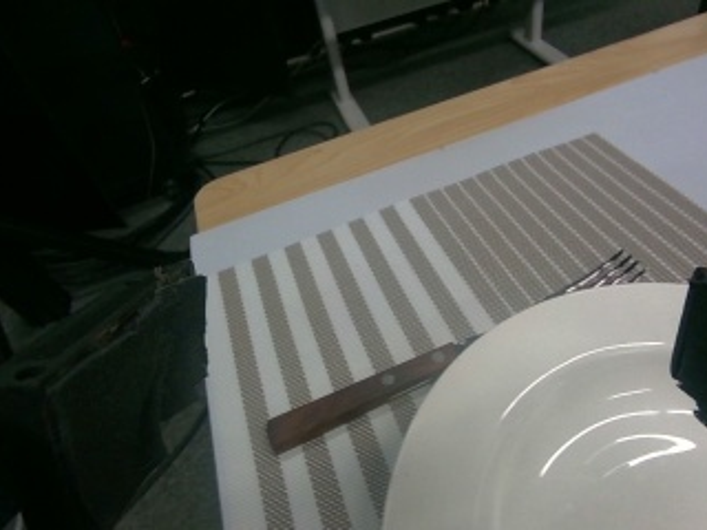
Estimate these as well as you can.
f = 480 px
farther from viewpoint the spot at pixel (98, 109) vs the spot at pixel (352, 208): the spot at pixel (98, 109)
distance camera to the spot at pixel (425, 334): 0.25 meters
measured depth of the spot at pixel (608, 277): 0.25 meters
d(the spot at pixel (98, 109), the spot at pixel (522, 480)): 1.25 meters
line length the spot at pixel (264, 131) to the spot at pixel (608, 277): 1.57 meters
depth of the spot at pixel (155, 129): 1.25 meters
